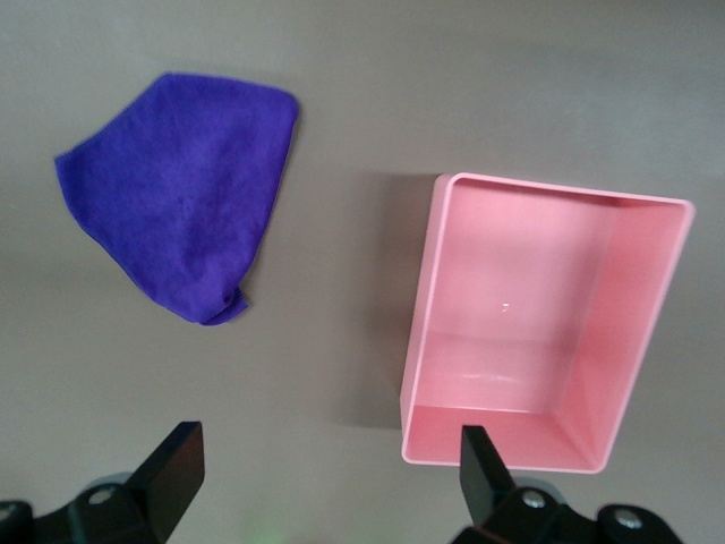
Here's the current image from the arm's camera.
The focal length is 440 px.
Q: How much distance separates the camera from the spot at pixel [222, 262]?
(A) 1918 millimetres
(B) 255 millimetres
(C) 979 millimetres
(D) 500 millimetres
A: (D) 500 millimetres
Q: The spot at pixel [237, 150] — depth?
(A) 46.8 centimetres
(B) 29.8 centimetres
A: (A) 46.8 centimetres
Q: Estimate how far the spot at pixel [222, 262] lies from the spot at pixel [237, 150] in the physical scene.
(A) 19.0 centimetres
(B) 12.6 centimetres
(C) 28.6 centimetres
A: (B) 12.6 centimetres
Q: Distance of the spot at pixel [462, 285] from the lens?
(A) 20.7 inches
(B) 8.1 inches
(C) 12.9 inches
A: (A) 20.7 inches
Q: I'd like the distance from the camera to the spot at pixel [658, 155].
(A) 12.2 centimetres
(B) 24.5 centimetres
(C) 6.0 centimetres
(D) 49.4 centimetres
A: (D) 49.4 centimetres
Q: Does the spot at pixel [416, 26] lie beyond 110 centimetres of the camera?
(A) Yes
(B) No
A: (B) No
